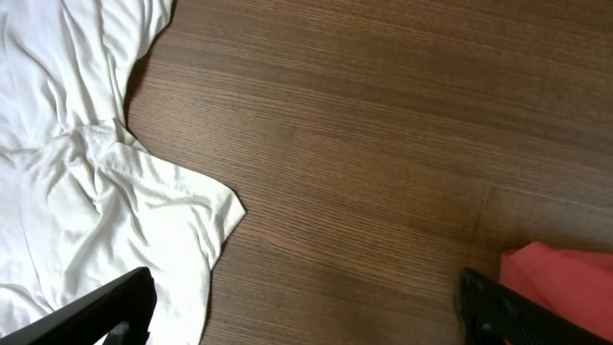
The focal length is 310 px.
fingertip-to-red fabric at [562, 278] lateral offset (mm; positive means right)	194
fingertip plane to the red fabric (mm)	103
